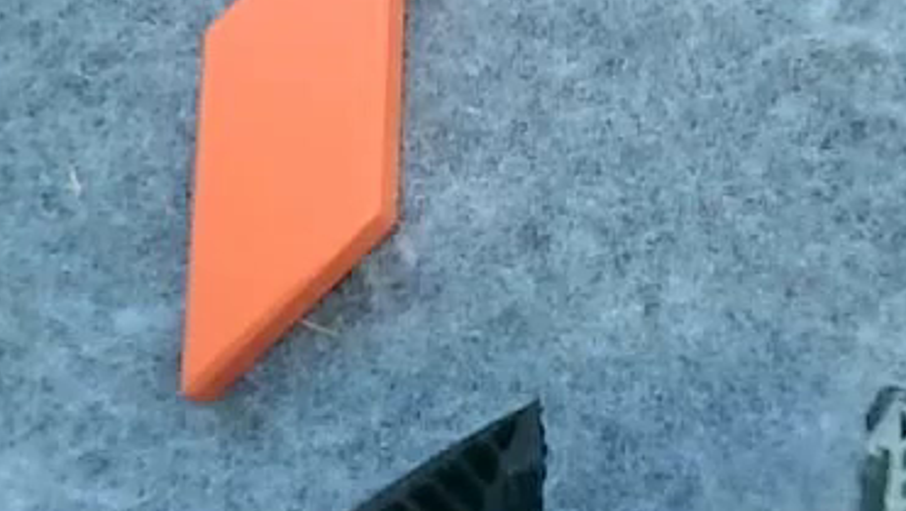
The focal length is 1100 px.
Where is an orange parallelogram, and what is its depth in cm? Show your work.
Location: (291, 128)
Edges: (199, 126), (402, 138)
Apparent span = √((402 − 199)² + (138 − 126)²) = 203 px
True span ≈ 2.6 cm
Distance = focal length × true span ÷ apparent span = 1100 × 2.6 ÷ 203 = 14.1 cm
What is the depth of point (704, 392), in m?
0.137
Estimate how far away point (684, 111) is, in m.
0.143
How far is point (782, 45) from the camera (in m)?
0.142
